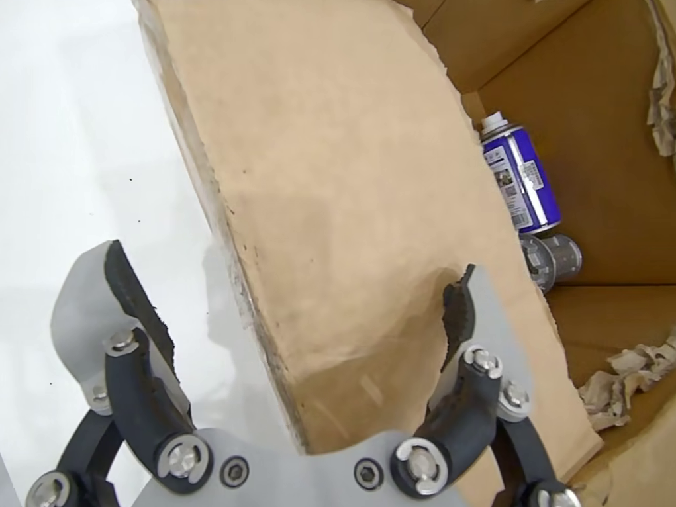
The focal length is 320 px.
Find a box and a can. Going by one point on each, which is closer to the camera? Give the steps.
Box: at (602, 47), depth ~ 20.9 cm
Can: at (514, 163), depth ~ 27.5 cm
Comparison: 20.9 < 27.5
Answer: box
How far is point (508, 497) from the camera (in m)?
0.066
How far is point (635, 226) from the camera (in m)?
0.226
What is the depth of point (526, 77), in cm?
27.0
